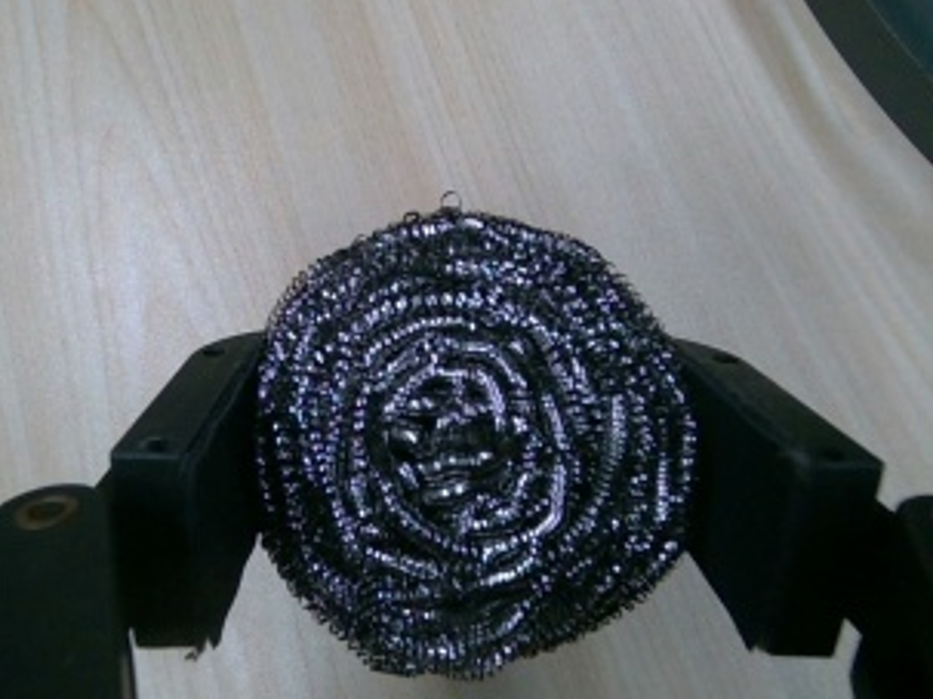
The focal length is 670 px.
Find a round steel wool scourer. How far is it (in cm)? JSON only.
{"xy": [478, 435], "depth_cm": 7.8}
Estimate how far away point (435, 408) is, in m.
0.08
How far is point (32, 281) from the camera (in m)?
0.16
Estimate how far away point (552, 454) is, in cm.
7.8
